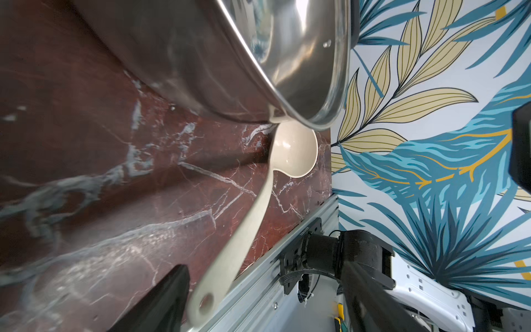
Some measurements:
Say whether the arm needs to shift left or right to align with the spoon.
Right

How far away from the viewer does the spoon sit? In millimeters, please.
Roughly 314 mm

